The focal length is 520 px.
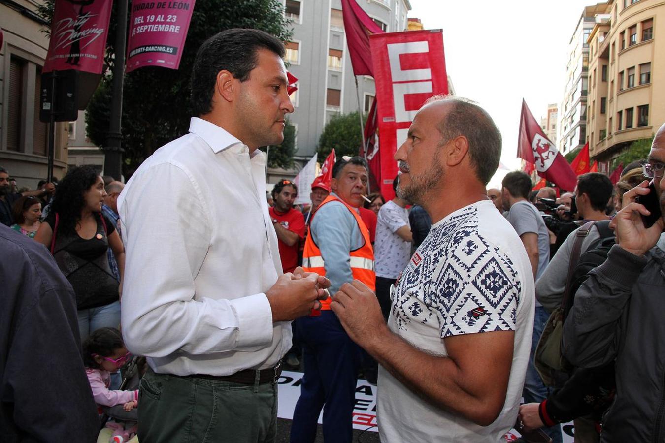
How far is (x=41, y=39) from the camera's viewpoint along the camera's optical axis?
15.0m

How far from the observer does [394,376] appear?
5.63 feet

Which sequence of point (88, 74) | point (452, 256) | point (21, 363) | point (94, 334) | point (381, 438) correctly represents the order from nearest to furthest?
point (21, 363) < point (452, 256) < point (381, 438) < point (94, 334) < point (88, 74)

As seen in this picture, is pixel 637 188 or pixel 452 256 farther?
pixel 637 188

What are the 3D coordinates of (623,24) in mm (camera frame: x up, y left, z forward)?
(15464, -22838, 40406)

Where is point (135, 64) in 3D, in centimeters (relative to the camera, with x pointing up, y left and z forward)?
(224, 280, 735)

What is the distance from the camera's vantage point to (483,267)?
5.08ft

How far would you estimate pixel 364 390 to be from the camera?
5484 millimetres

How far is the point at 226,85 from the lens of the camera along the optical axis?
202 centimetres

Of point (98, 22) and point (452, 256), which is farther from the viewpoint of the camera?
point (98, 22)

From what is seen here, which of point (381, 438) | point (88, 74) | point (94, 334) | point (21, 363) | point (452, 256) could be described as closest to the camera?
point (21, 363)

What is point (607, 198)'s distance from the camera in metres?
4.29

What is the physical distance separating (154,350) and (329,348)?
86.1 inches

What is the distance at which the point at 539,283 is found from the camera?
11.6 feet

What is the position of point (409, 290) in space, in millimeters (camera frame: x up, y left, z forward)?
(-233, -257, 1732)

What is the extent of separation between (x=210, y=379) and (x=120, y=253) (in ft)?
11.7

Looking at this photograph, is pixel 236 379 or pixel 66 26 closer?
pixel 236 379

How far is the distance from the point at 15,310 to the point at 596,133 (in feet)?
187

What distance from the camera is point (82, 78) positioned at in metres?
6.94

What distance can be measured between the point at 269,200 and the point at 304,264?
11721 millimetres

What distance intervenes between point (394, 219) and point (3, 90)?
39.9 ft

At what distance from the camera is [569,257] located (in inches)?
134

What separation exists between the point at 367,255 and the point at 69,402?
2.95 m
